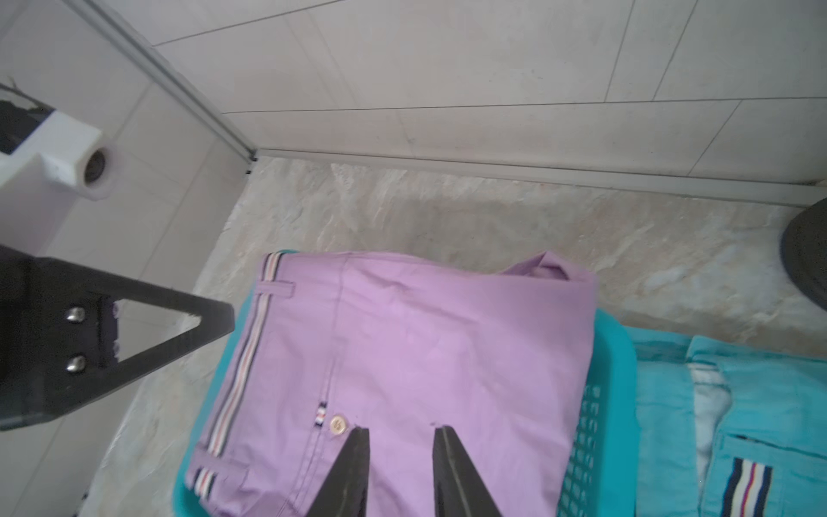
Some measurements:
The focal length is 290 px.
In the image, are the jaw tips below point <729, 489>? no
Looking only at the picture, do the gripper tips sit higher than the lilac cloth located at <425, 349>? no
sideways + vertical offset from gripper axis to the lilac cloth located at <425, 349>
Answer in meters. 0.015 to the right / 0.073 down
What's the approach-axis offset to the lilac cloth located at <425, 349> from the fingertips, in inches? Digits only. 4.7
